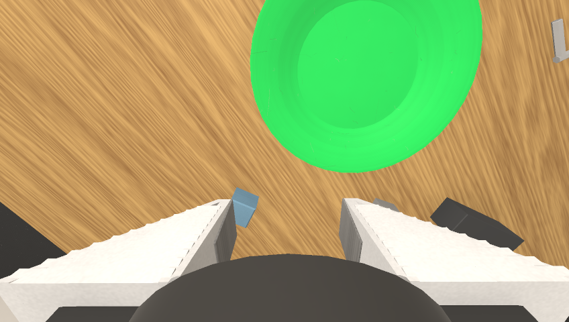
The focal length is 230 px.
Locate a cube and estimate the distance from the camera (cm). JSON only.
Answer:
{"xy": [243, 206], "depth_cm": 25.7}

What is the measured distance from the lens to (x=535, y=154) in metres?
0.26

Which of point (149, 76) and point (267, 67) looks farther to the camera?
point (149, 76)

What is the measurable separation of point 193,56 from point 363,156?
20.1 cm

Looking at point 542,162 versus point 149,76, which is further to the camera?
point 542,162

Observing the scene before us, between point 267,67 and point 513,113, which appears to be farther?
point 513,113

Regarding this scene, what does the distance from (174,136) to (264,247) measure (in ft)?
0.60

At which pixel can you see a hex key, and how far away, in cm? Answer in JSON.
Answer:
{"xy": [559, 41], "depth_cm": 21.0}

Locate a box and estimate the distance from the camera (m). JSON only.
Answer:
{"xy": [474, 225], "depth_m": 0.251}

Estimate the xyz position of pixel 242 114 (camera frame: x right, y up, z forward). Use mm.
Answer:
(-45, 50, 248)

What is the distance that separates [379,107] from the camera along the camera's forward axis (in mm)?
238

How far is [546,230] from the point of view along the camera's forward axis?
0.29m

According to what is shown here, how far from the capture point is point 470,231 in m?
0.25

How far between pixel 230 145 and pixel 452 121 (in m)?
0.24

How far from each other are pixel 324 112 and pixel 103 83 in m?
0.23

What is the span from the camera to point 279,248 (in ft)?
1.04

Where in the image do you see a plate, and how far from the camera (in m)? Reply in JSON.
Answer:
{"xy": [362, 76], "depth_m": 0.227}

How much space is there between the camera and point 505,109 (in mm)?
239

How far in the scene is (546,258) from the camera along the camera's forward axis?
1.021 ft

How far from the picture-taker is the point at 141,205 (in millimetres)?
295

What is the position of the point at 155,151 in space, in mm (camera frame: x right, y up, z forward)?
(-150, 11, 267)
